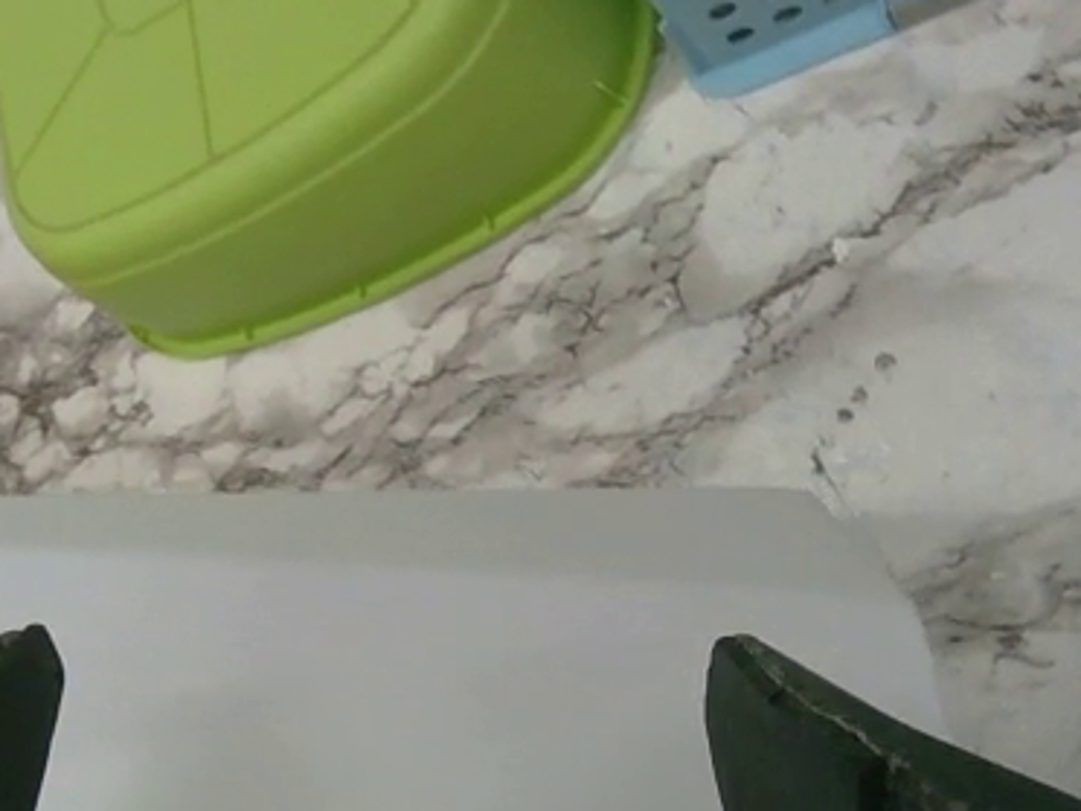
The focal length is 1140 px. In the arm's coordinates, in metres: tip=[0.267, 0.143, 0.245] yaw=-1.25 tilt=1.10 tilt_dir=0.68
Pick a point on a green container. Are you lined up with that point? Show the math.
Green container: pixel (303, 50)
Going straight down, the gripper lands at: (853, 653)
Error right in the picture: about -0.133 m
Error up in the picture: about 0.194 m
Picture right, in the arm's axes = (cos(yaw), sin(yaw)) = (cos(-1.25), sin(-1.25)) = (0.315, -0.949)
Picture up, in the arm's axes = (-sin(yaw), cos(yaw)) = (0.949, 0.315)
Move = error right * picture right + error up * picture up = -0.133 * (0.315, -0.949) + 0.194 * (0.949, 0.315) = (0.142, 0.187) m
Target = tip + move = (0.267, 0.143) + (0.142, 0.187) = (0.409, 0.330) m
Distance to move = sqrt(0.142^2 + 0.187^2) = 0.235 m
Lined up (within 0.02 m)? 0.235 >= 0.02, so no
